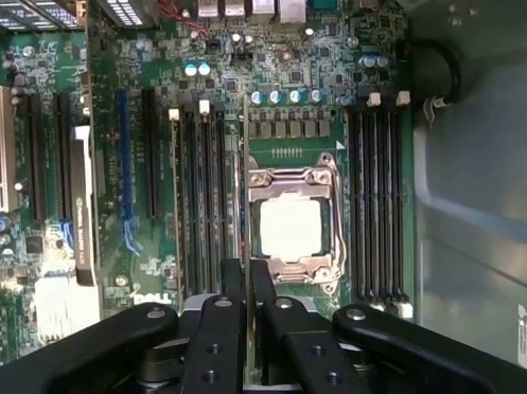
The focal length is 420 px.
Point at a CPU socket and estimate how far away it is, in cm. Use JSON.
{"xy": [296, 202], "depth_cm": 29.2}
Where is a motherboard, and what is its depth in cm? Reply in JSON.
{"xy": [134, 158], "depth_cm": 29.6}
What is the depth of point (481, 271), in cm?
22.8
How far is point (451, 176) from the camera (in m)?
0.26
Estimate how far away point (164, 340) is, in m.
0.10
